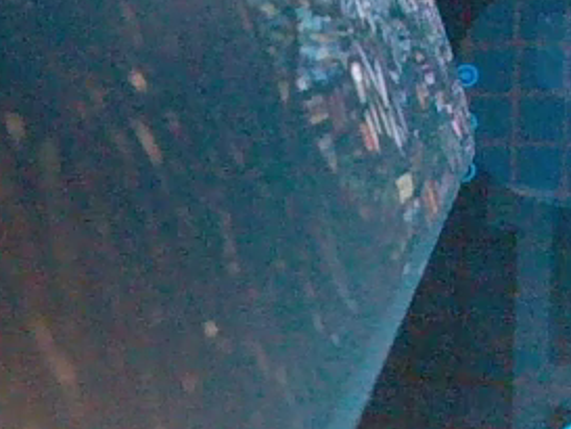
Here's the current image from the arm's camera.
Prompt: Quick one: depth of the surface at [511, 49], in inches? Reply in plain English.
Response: The surface at [511, 49] appears at a camera distance of 25.9 inches.

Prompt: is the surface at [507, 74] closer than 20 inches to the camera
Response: No

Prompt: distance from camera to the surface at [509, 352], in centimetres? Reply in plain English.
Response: The z-distance from the camera to the surface at [509, 352] is 66.1 centimetres.

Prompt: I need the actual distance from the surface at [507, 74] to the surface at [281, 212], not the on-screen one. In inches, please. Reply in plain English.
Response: The real-world distance between the surface at [507, 74] and the surface at [281, 212] is approximately 24.4 inches.

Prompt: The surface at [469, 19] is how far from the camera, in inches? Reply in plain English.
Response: The camera sees the surface at [469, 19] at a depth of 26.1 inches.

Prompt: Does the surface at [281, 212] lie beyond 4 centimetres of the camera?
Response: Yes

